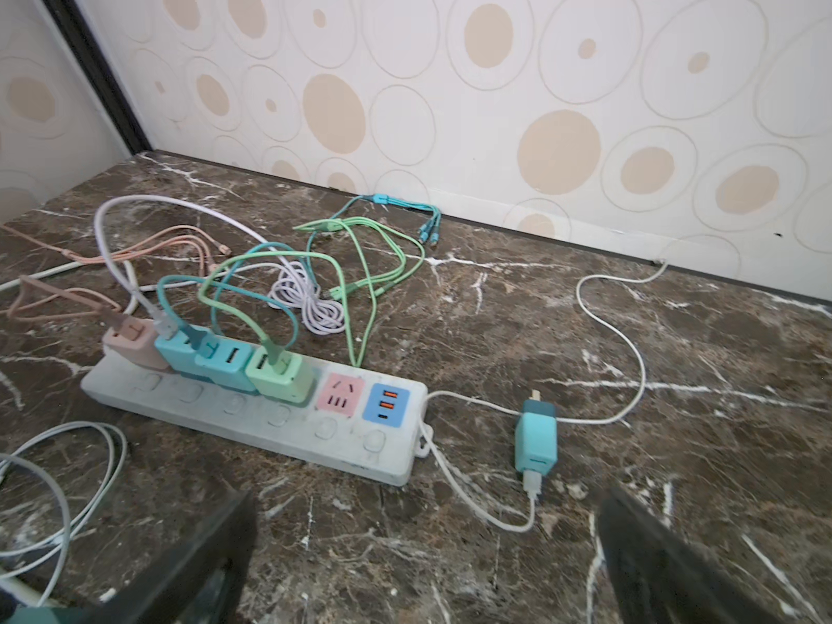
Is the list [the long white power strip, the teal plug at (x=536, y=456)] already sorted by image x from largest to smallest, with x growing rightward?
no
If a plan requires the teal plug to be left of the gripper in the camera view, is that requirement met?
no
